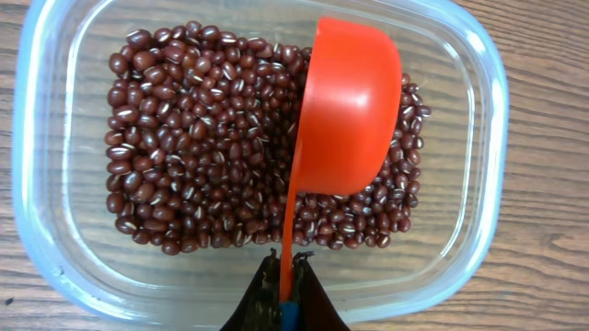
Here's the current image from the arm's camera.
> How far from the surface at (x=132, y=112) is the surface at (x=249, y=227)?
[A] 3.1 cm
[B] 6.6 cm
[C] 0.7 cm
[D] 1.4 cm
[B]
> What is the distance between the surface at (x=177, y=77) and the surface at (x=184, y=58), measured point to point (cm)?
0.8 cm
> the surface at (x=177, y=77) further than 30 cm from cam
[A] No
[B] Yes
[A]
